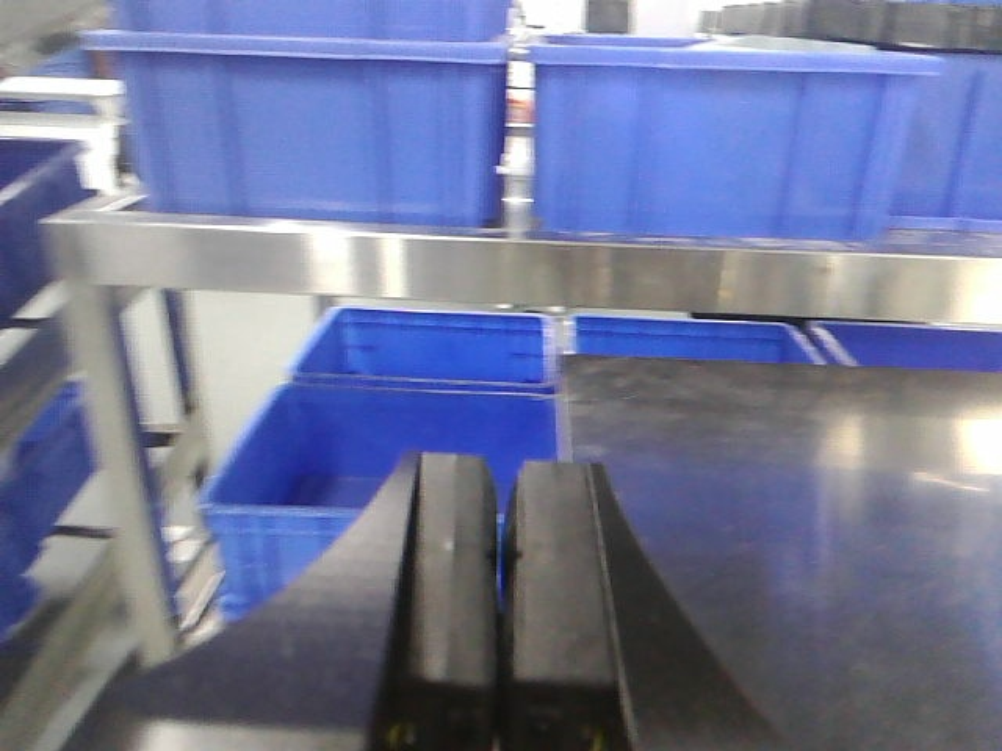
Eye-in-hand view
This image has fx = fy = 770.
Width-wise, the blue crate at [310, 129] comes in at 15.6 centimetres.
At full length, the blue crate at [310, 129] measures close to 32.7 centimetres.
